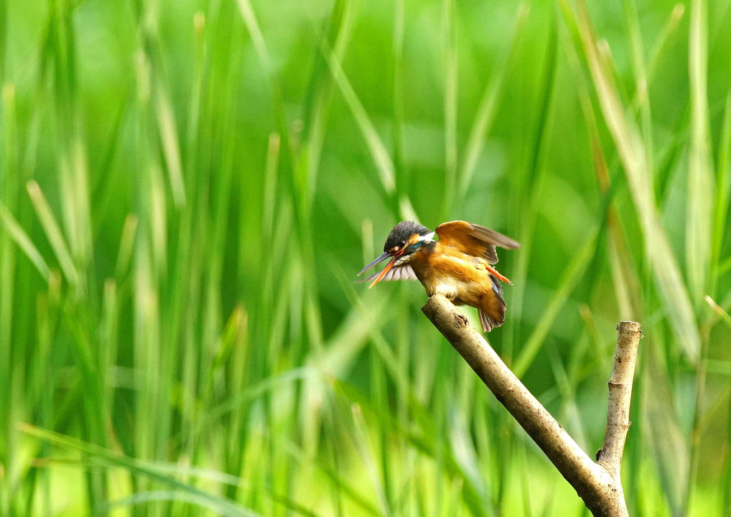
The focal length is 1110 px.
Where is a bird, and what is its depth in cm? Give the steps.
Location: (449, 265)
Opposite edges: (385, 244), (511, 283)
Span in the image = sqrt((511 - 385)^2 + (283 - 244)^2) = 132 px
True span ≈ 10.3 cm
Distance from the camera = focal length * true span / span in the image = 1110 * 10.3 / 132 = 86.6 cm
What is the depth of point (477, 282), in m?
0.885
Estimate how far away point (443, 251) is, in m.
0.868
